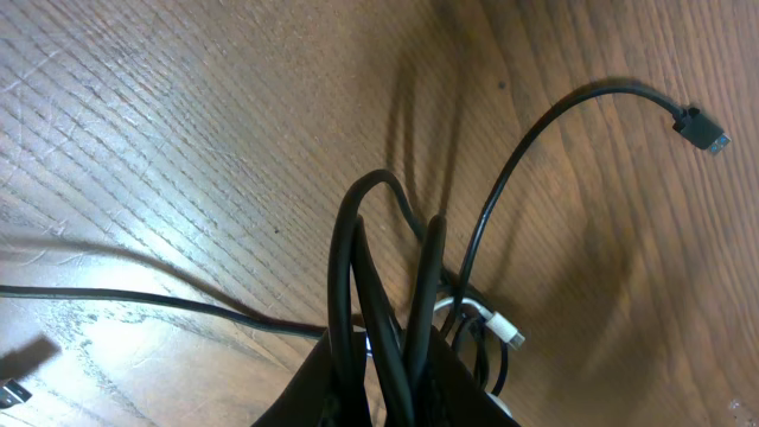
- How far do I shift left or right to line up with the black USB plug seen at 700,129?
[1] left: 191 millimeters
[2] right: 191 millimeters
- [2]
- Would a 100 millimeters advance of the TCP along its approach vector fall short of the black USB plug seen at 700,129?
[1] Yes
[2] No
- [1]
